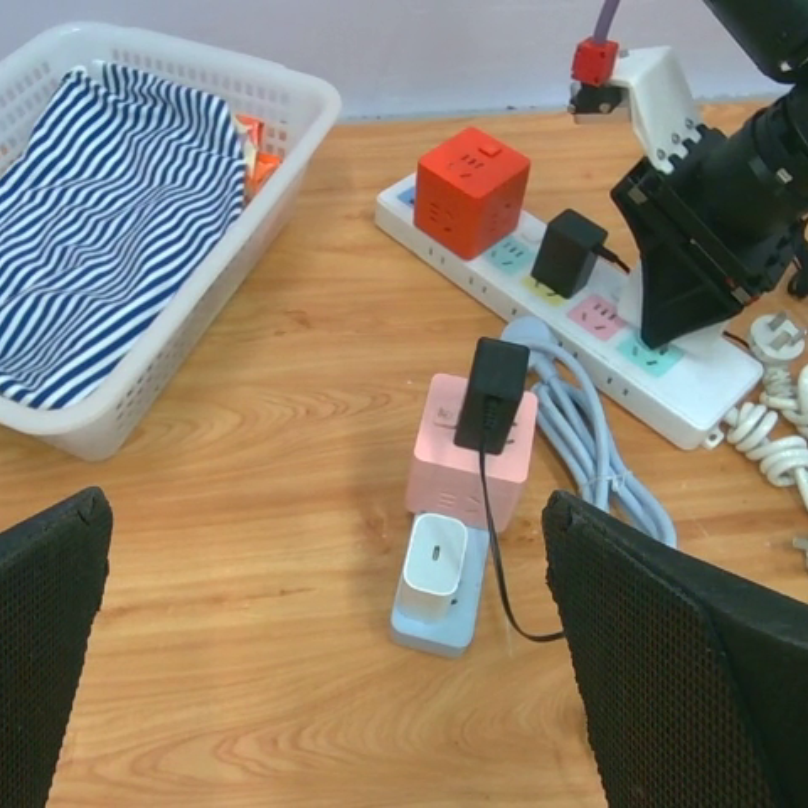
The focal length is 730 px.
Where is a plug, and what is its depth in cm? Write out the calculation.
Position in the image: (504, 357)
Endpoints: (479, 450), (507, 343)
Size in pixels = sqrt((507 - 479)**2 + (450 - 343)**2) = 111 px
Physical size ~ 5.4 cm
Distance from the camera = focal length * physical size / size in pixels = 730 * 5.4 / 111 = 35.5 cm
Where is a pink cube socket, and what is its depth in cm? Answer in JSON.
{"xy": [445, 483], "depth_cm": 38.6}
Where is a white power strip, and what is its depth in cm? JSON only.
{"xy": [677, 388], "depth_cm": 46.9}
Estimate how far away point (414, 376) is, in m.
0.51
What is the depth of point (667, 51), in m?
0.39
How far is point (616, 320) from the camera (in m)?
0.50
